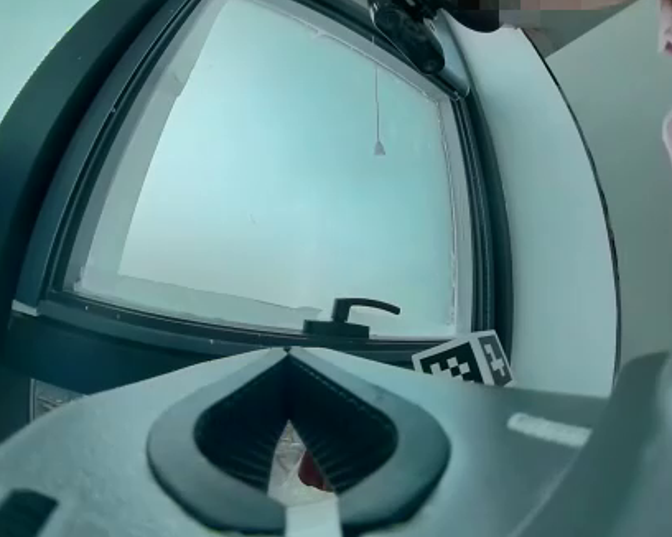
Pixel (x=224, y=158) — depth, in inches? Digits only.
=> 13.8
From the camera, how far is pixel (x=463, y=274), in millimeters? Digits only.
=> 645
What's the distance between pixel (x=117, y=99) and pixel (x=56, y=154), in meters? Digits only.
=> 0.116
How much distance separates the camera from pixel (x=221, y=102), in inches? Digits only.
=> 13.7
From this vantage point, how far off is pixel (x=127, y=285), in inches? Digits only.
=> 10.5
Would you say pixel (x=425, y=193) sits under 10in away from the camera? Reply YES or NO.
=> NO
